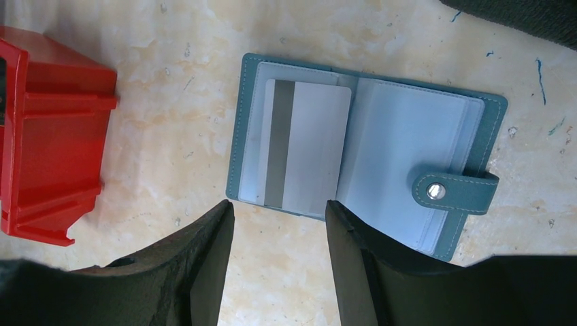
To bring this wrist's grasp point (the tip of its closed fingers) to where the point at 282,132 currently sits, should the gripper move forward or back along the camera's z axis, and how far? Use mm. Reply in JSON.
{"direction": "forward", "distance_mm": 44}

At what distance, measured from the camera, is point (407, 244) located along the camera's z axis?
0.599 feet

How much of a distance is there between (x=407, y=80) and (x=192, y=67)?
0.157 metres

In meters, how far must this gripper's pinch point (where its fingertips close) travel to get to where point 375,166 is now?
0.069

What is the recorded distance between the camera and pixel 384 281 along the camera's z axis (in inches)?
2.60

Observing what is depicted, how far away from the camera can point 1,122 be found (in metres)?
0.196

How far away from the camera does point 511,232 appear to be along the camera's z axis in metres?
0.172

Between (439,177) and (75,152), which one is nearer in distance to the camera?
(439,177)

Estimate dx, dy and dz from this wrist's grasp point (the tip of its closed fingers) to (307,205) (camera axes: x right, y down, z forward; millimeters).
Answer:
(17, 7, 52)

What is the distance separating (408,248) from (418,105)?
10.6 centimetres

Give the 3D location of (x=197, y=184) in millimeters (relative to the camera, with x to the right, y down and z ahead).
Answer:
(-76, 16, 247)

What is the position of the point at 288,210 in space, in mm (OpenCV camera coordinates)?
(0, 31, 205)

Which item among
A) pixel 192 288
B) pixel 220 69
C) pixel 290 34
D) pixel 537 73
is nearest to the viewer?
pixel 192 288

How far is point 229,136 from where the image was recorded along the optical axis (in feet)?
0.744

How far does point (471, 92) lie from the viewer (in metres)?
0.164

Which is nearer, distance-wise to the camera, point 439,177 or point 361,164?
point 439,177

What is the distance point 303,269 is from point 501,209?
0.454ft

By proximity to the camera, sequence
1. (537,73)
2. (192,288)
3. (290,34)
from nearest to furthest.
(192,288) < (537,73) < (290,34)

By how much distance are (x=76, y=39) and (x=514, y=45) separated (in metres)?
0.334

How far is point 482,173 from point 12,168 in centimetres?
30.4

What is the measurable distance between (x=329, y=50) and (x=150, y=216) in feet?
0.704

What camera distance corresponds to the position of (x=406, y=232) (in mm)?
182

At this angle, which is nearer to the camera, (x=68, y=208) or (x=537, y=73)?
(x=537, y=73)

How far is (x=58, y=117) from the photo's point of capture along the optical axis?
0.219 m

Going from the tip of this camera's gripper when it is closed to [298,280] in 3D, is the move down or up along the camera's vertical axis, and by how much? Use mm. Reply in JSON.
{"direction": "down", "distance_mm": 70}

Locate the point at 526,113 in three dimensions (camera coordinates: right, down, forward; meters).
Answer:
(0.130, -0.028, 0.159)

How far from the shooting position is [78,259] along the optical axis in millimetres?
328
